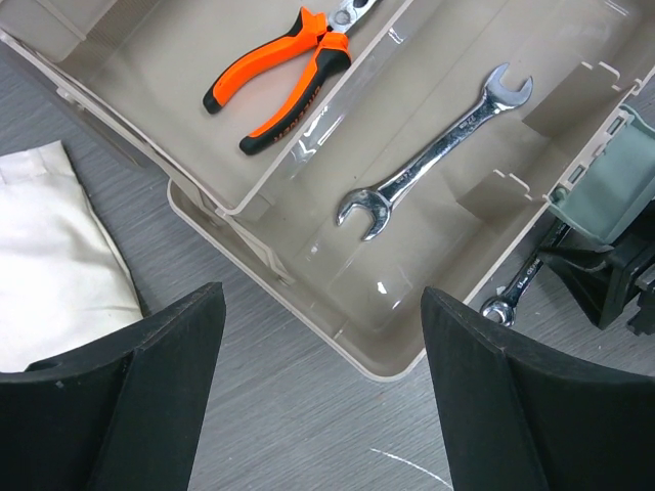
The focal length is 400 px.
To be level with the wrench located at 379,198, the gripper must still advance 18.9cm.
The lateral offset of the wrench located at 379,198 from the gripper fingertips is 4.9cm to the right.
The lateral shift required before the jaws line up with the cream cloth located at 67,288 is 23.5cm to the left.
The gripper's remaining advance to be level with the cream cloth is 11.7cm.
